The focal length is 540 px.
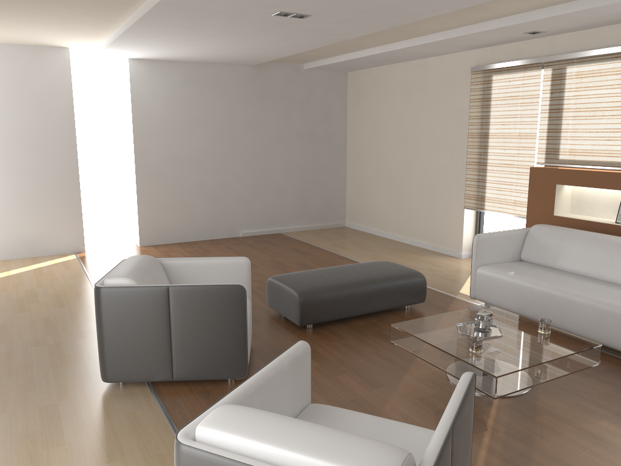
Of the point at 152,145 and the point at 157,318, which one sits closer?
the point at 157,318

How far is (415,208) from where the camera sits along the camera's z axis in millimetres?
7481

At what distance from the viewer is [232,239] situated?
7.98m

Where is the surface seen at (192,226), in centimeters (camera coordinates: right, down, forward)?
(-171, -9, 780)

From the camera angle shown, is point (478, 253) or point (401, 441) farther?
point (478, 253)

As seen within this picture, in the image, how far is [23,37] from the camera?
5979 mm

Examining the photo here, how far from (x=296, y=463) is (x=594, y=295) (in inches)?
128

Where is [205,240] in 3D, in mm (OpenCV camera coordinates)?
(-1535, 111, 7890)

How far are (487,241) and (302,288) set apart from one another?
179 cm

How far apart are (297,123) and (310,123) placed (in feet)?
0.77

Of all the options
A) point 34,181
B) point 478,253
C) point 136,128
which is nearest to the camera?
point 478,253

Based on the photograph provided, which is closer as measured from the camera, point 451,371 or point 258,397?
point 258,397

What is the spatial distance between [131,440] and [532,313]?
124 inches

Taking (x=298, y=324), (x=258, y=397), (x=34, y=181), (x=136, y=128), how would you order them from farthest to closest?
1. (x=136, y=128)
2. (x=34, y=181)
3. (x=298, y=324)
4. (x=258, y=397)

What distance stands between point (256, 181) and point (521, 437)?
6002mm

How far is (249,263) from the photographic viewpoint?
394cm

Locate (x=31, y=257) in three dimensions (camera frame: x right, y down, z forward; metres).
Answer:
(-3.53, 0.31, 6.82)

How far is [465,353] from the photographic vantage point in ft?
10.2

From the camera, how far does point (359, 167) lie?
8.57m

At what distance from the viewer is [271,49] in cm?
628

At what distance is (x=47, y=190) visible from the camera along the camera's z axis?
680cm

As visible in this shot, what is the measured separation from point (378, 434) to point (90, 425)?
1.67 meters

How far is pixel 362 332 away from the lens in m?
4.27
